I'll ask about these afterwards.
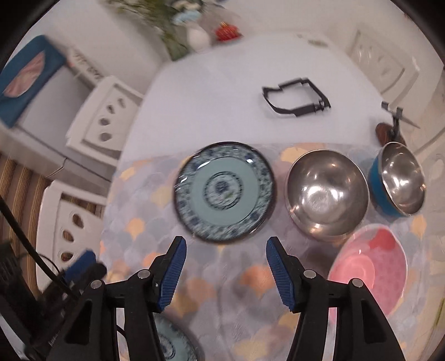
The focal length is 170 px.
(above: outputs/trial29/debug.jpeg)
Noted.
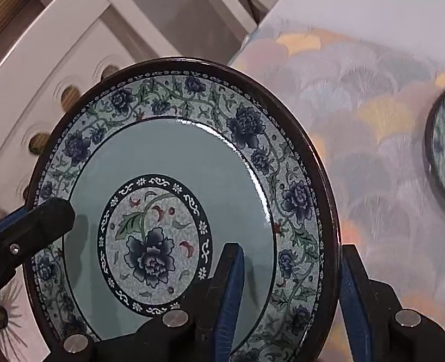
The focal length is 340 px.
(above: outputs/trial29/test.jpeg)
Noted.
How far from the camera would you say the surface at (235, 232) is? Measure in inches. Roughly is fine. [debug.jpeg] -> 10in
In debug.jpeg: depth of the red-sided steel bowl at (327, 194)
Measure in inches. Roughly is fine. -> 8in
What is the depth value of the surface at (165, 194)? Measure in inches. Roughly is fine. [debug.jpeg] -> 13in
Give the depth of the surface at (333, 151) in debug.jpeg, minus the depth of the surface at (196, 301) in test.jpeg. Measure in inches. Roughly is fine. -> 4in
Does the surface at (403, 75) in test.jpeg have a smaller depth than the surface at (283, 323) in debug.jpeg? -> no
